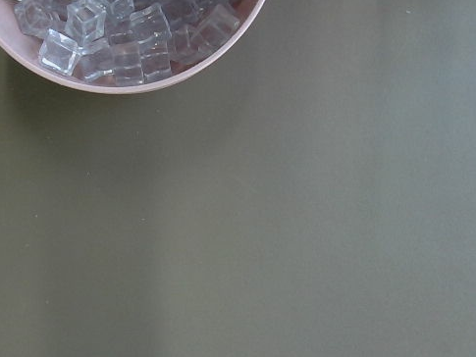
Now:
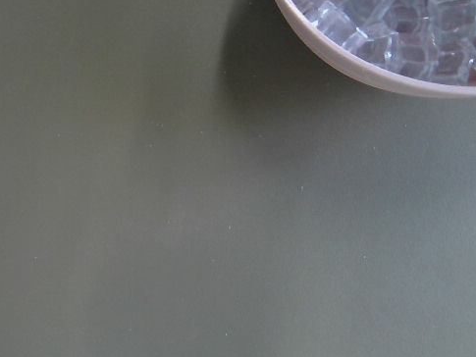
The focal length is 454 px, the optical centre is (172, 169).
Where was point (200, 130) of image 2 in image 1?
[0, 142]
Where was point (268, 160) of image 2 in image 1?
[57, 156]
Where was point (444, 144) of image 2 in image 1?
[187, 121]
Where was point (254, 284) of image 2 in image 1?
[63, 258]
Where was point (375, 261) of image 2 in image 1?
[151, 221]
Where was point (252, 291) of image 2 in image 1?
[62, 264]
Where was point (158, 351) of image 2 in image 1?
out of view
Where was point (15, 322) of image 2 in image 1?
out of view
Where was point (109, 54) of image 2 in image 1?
out of view
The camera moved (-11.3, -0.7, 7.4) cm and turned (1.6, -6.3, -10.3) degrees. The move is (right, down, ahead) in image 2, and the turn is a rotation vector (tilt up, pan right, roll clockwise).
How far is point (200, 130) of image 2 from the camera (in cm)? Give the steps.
Same point in image 1: (0, 142)
Lens distortion: small
Corrected for the turn = (0, 142) rotated by (-1.6, 6.3, 10.3) degrees = (61, 130)
Disparity in x = 61 - 200 = -139 px
Pixels from centre = 61 - 172 = -111 px
Depth = (focal length * move right - pixels from centre * move ahead) / disparity = (454 * (-11.3) - (-111) * 7.4) / (-139) = (-5130.2 - (-821.4)) / (-139) = -4308.8 / (-139) = 31.0 cm
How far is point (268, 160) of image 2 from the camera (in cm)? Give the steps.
Same point in image 1: (57, 156)
Lens distortion: small
Corrected for the turn = (57, 156) rotated by (-1.6, 6.3, 10.3) degrees = (112, 153)
Disparity in x = 112 - 268 = -156 px
Pixels from centre = 112 - 172 = -60 px
Depth = (focal length * move right - pixels from centre * move ahead) / disparity = (454 * (-11.3) - (-60) * 7.4) / (-156) = (-5130.2 - (-444)) / (-156) = -4686.2 / (-156) = 30.0 cm
